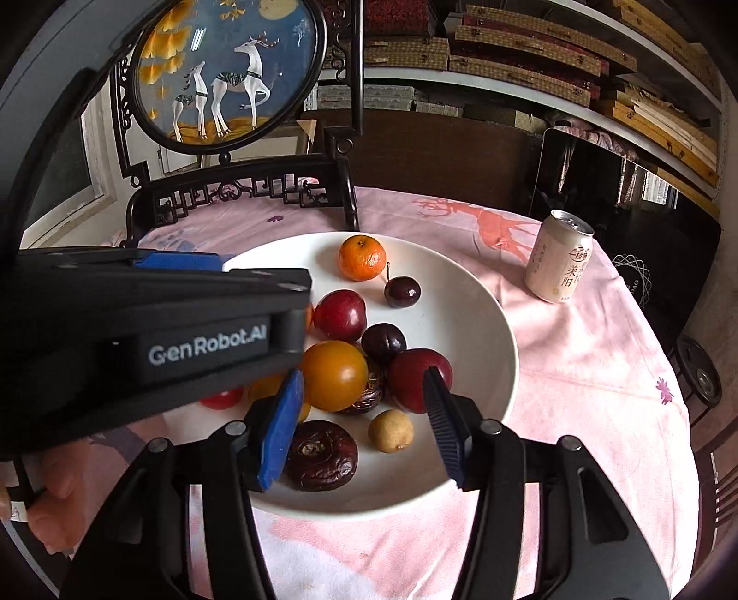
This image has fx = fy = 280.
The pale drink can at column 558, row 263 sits 24 centimeters from the camera.
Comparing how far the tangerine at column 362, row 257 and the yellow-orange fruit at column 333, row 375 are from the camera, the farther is the tangerine.
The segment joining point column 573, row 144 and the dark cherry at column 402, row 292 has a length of 90 centimeters.
